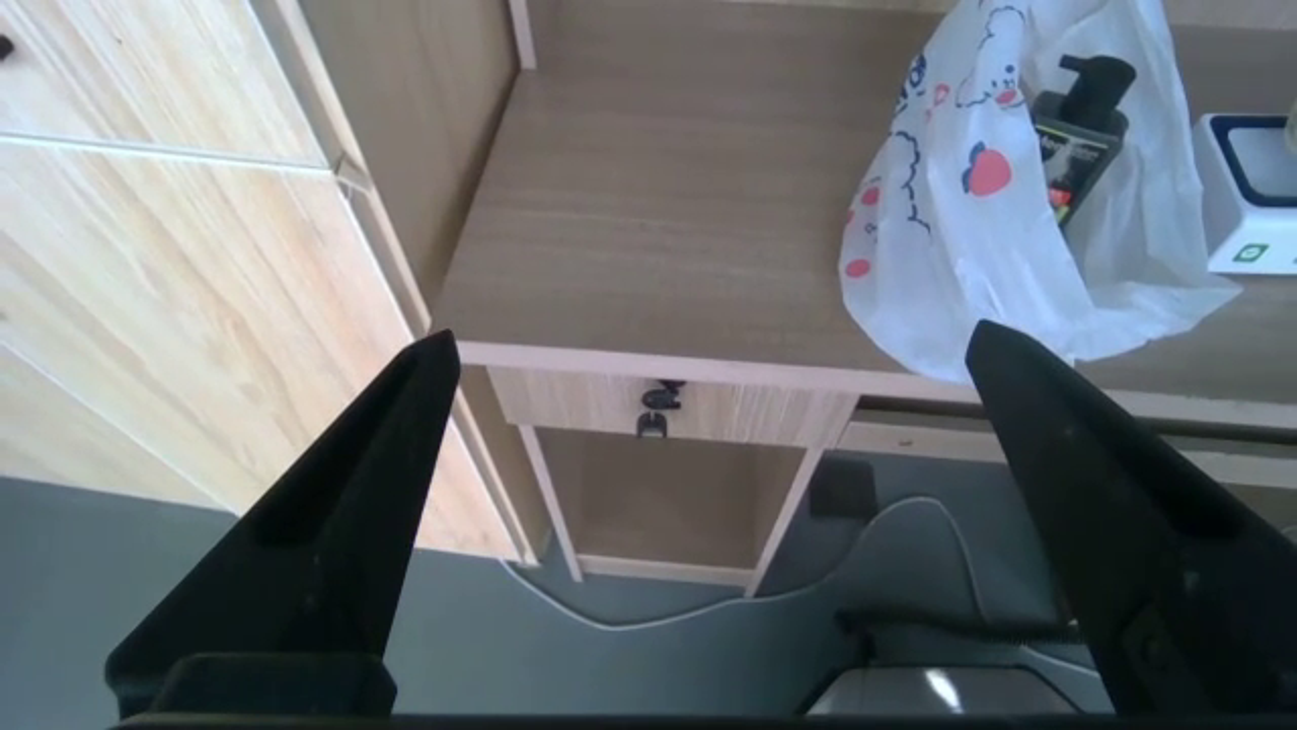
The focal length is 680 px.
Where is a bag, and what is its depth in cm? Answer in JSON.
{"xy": [961, 256], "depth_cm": 39.7}
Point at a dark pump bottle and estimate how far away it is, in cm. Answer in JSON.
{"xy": [1079, 120], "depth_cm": 45.8}
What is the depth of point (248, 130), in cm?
39.5
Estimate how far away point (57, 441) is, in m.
0.900
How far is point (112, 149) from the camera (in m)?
0.423
